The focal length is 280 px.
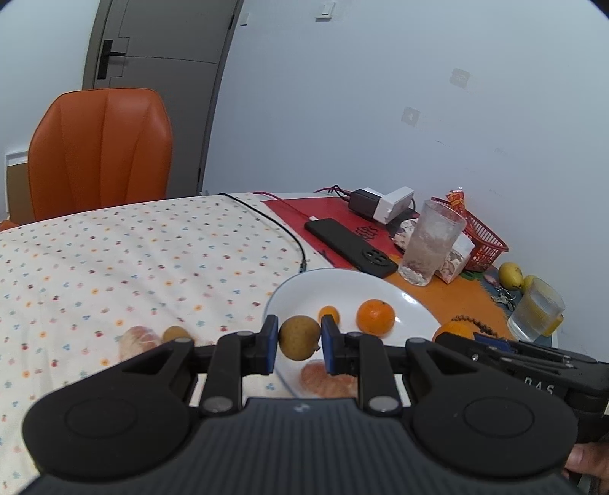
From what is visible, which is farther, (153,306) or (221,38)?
(221,38)

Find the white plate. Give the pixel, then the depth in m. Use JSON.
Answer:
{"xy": [297, 293], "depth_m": 0.295}

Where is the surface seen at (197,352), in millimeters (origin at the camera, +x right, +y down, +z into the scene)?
(-38, 36, 93)

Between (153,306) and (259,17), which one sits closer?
(153,306)

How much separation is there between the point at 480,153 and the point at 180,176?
5.866 feet

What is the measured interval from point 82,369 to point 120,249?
17.8 centimetres

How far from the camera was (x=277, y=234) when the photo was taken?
0.443 m

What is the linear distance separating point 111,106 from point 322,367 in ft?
3.005

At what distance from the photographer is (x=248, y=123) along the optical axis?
137.1cm

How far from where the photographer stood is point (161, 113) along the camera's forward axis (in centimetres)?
70.3

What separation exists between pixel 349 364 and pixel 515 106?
2.572 feet

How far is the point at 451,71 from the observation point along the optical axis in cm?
59.7

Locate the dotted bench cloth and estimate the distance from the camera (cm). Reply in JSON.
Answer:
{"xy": [114, 259], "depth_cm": 29.6}

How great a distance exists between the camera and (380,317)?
0.288 meters

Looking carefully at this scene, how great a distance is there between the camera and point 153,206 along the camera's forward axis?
42.2cm

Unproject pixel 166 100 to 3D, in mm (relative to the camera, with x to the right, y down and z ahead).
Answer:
(-824, -939, 1402)

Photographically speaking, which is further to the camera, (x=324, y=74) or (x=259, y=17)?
(x=259, y=17)

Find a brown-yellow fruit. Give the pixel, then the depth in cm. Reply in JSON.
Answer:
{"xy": [300, 337], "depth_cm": 13.4}

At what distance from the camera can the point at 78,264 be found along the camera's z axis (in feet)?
0.859

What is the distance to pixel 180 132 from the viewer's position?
1596mm
